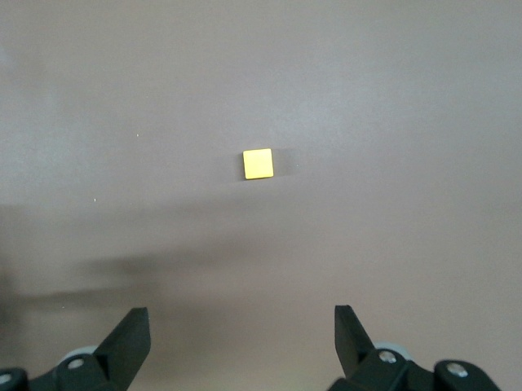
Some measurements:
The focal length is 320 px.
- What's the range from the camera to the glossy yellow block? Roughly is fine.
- Around 57 cm.
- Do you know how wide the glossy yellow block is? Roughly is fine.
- I'd estimate 5 cm.
